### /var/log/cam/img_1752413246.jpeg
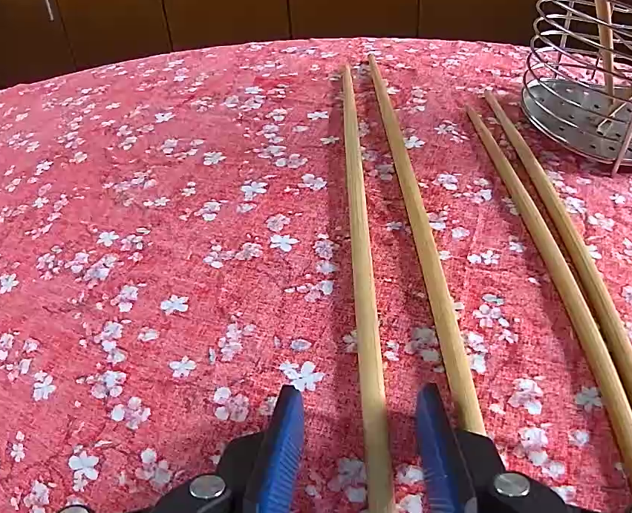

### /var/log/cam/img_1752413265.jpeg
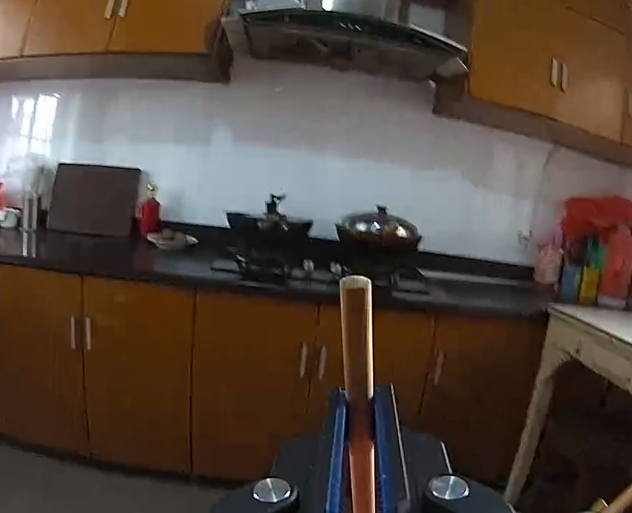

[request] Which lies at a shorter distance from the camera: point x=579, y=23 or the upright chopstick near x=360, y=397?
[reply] The upright chopstick near x=360, y=397.
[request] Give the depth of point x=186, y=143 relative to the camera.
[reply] Close to 1.851 meters.
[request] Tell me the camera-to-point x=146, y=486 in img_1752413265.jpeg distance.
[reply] Estimated at 1.377 meters.
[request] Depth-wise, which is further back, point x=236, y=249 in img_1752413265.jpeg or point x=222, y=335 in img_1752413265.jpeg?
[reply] Looks like point x=236, y=249 in img_1752413265.jpeg.
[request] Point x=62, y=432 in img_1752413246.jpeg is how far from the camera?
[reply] I'd estimate 0.127 meters.
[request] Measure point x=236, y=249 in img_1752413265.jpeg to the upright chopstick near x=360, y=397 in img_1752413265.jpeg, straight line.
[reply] About 1.694 meters apart.
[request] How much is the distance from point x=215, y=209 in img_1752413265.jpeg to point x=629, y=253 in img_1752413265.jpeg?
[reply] Looks like 1.769 meters.
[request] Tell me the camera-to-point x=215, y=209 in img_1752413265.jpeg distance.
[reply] It's about 1.889 meters away.
